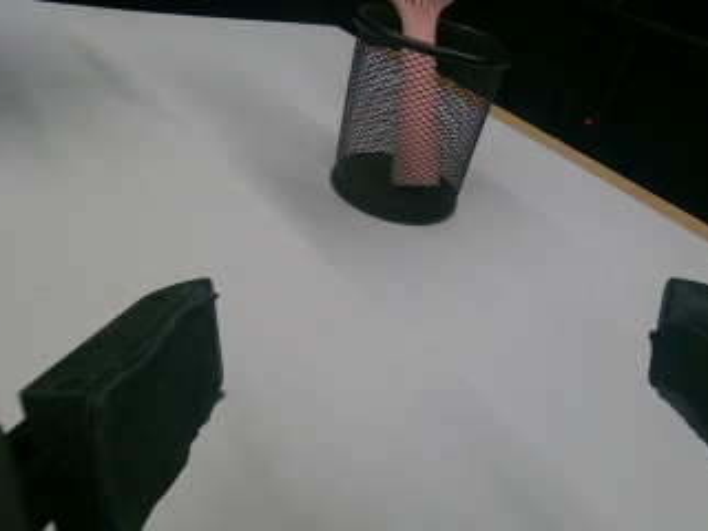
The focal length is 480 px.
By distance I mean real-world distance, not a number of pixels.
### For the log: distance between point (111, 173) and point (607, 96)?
1.878 m

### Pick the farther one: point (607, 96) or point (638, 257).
point (607, 96)

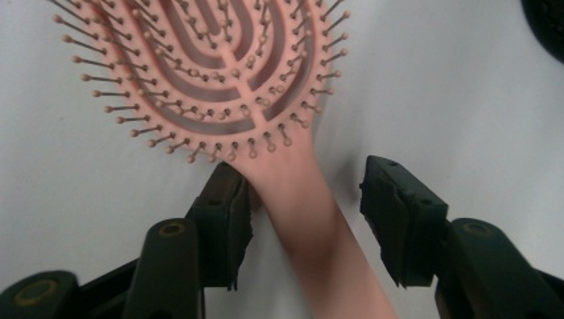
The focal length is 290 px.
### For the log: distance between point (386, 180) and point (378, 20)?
0.061 m

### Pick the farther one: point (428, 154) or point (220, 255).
point (428, 154)

